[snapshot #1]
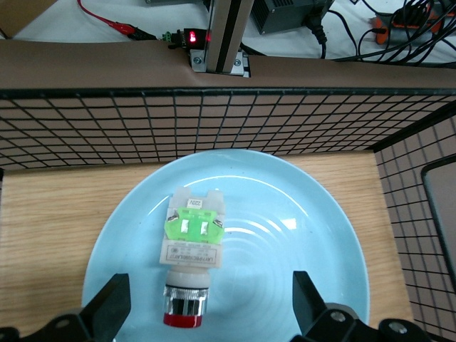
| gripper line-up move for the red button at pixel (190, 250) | Left: 1.4 centimetres, up: 1.6 centimetres |
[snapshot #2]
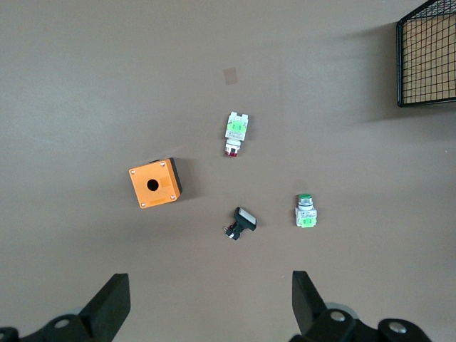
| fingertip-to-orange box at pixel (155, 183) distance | 38.2 centimetres |
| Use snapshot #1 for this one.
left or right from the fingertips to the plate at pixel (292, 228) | Right |
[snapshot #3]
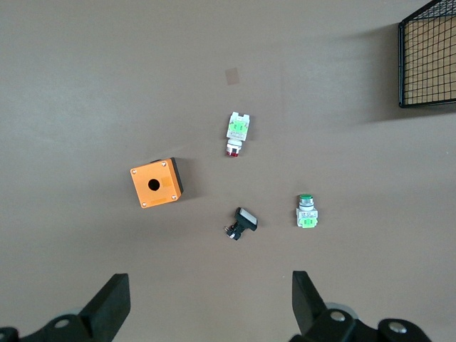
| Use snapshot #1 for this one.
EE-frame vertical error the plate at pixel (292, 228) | Up: 1.7 centimetres |
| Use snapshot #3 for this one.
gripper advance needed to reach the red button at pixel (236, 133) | 36.9 centimetres |
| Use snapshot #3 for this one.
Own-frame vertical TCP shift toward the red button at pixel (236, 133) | Up |
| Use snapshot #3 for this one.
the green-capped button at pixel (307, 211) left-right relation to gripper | Right |
